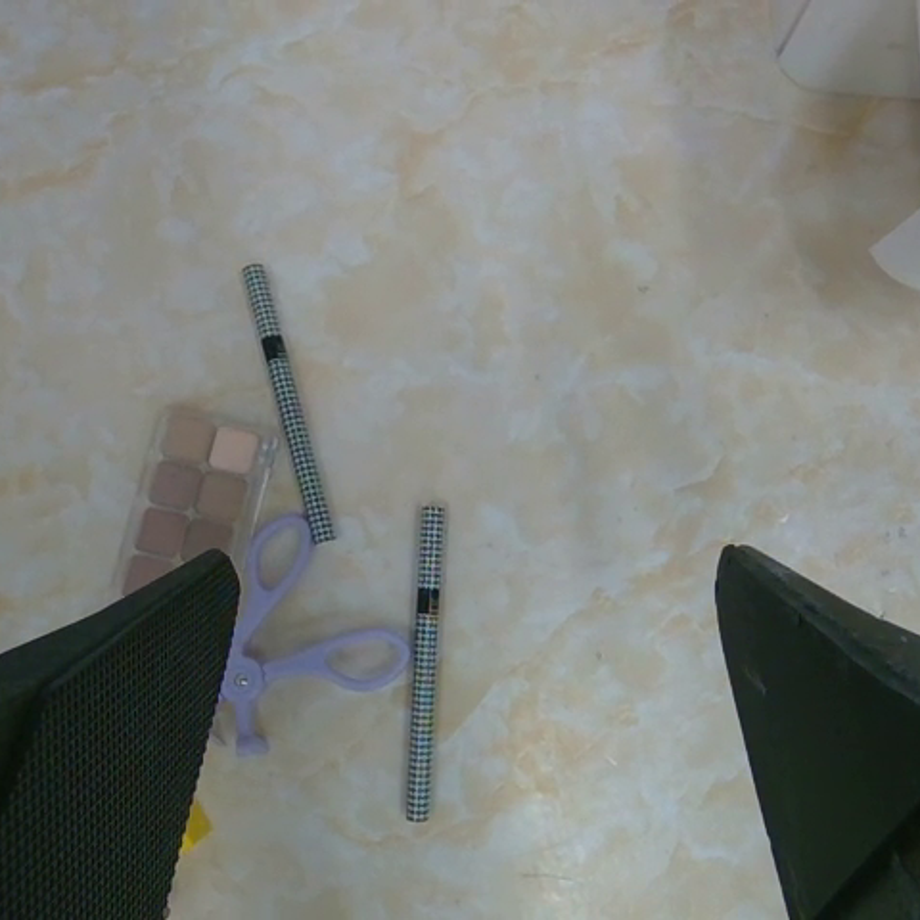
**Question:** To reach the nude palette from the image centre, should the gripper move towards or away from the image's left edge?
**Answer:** towards

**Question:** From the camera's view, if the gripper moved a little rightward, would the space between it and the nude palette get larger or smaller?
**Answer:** larger

